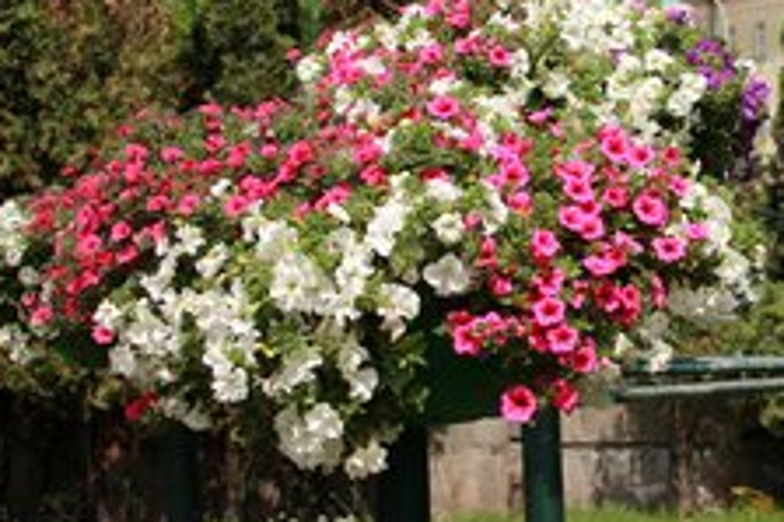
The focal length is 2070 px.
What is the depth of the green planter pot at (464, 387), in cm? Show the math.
Endpoints: (443, 336), (443, 426)
Physical size ≈ 12.2 cm
Size in pixels = 426 - 336 = 90 px
Distance = focal length * physical size / size in pixels = 2070 * 12.2 / 90 = 280.6 cm
